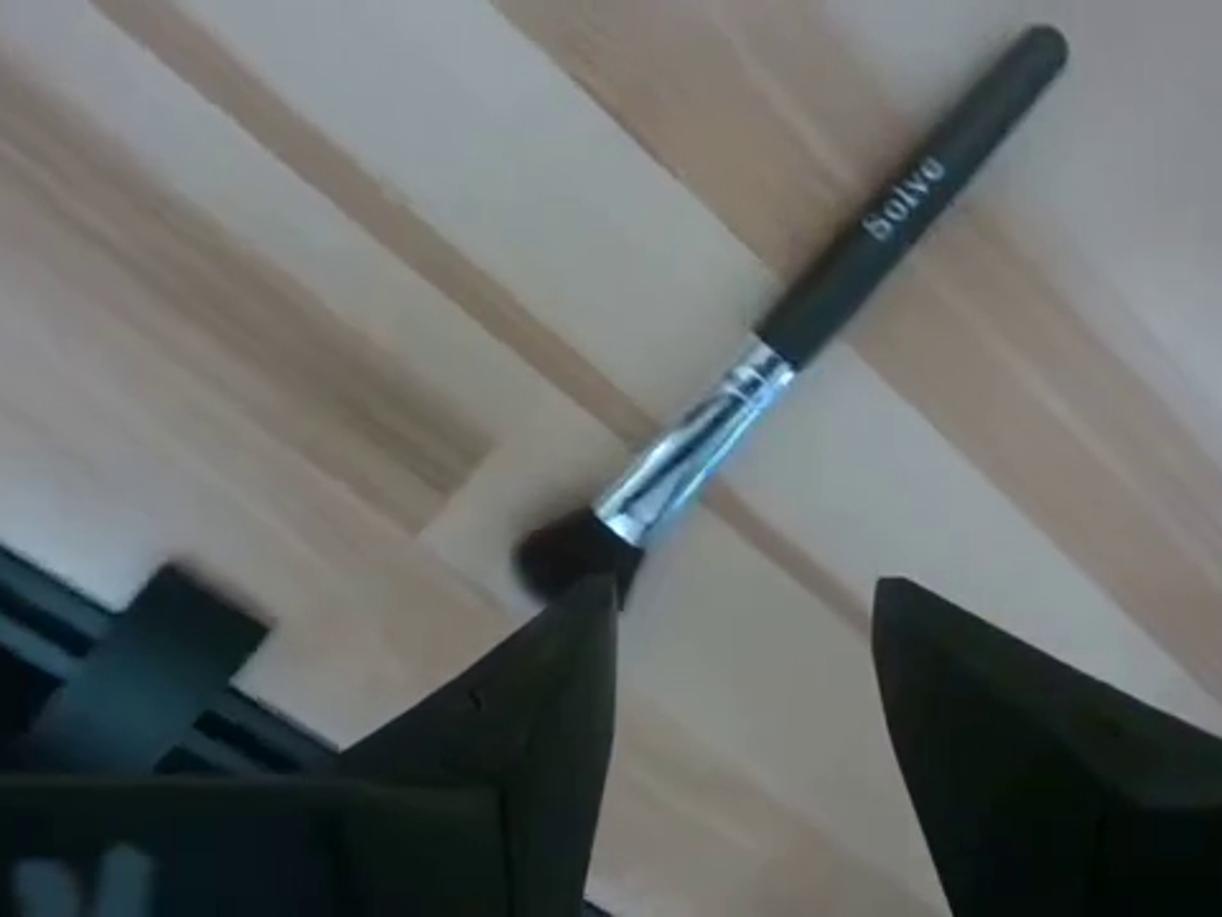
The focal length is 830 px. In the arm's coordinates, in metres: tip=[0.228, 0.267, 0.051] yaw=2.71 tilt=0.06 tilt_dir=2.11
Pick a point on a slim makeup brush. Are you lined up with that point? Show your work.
Slim makeup brush: pixel (594, 543)
Where the gripper would land: (708, 451)
Offset right in the picture ≈ -0.023 m
Offset up in the picture ≈ -0.020 m
Picture right, in the arm's axes = (cos(yaw), sin(yaw)) = (cos(2.71), sin(2.71)) = (-0.908, 0.418)
Picture up, in the arm's axes = (-sin(yaw), cos(yaw)) = (-0.418, -0.908)
Move = offset right × picture right + offset up × picture up = -0.023 × (-0.908, 0.418) + (-0.020) × (-0.418, -0.908) = (0.029, 0.009) m
Goal = tip + move = (0.228, 0.267) + (0.029, 0.009) = (0.257, 0.276) m
Length of the move = √(0.029² + 0.009²) = 0.030 m
Lined up (within 0.02 m)? 0.030 ≥ 0.02, so no
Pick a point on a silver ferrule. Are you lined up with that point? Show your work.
Silver ferrule: pixel (650, 495)
Where the gripper would land: (708, 451)
Offset right in the picture ≈ -0.011 m
Offset up in the picture ≈ -0.009 m
Picture right, in the arm's axes = (cos(yaw), sin(yaw)) = (cos(2.71), sin(2.71)) = (-0.908, 0.418)
Picture up, in the arm's axes = (-sin(yaw), cos(yaw)) = (-0.418, -0.908)
Move = offset right × picture right + offset up × picture up = -0.011 × (-0.908, 0.418) + (-0.009) × (-0.418, -0.908) = (0.014, 0.004) m
Goal = tip + move = (0.228, 0.267) + (0.014, 0.004) = (0.242, 0.271) m
Length of the move = √(0.014² + 0.004²) = 0.015 m
Lined up (within 0.02 m)? 0.015 < 0.02, so yes
